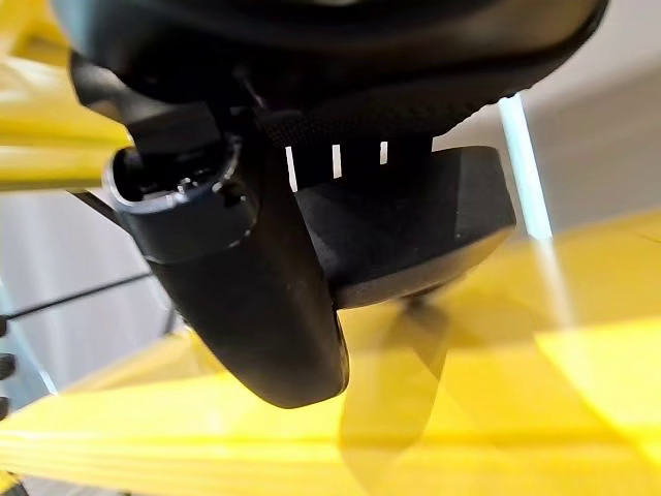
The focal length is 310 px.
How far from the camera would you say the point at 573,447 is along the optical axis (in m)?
0.132

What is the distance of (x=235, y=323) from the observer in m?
0.066

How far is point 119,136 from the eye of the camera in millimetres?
365

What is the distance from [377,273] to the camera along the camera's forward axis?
8.6 cm

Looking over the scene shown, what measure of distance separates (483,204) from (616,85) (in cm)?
67.8

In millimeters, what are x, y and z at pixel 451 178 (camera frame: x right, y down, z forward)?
(38, -25, 96)

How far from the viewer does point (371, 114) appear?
0.063 meters

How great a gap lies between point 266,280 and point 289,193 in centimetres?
2.0

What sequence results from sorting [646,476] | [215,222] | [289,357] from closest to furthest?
[215,222], [289,357], [646,476]

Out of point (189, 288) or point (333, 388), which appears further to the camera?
point (333, 388)

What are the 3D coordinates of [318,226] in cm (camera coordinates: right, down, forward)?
(-0.3, -1.0, 9.7)

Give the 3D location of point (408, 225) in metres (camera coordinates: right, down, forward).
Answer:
(0.023, -0.009, 0.089)

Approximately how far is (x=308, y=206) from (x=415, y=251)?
0.038 meters

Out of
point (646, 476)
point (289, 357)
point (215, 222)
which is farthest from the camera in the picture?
point (646, 476)

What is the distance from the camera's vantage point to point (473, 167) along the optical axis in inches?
3.91

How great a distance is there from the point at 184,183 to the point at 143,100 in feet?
0.049

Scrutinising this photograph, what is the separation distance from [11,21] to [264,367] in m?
0.290

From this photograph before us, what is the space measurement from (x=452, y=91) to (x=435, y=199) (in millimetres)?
37

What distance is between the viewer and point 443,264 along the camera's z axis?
0.089m

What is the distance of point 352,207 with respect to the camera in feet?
0.315

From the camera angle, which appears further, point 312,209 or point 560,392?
point 560,392

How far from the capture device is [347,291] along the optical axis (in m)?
0.088

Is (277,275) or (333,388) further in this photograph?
(333,388)
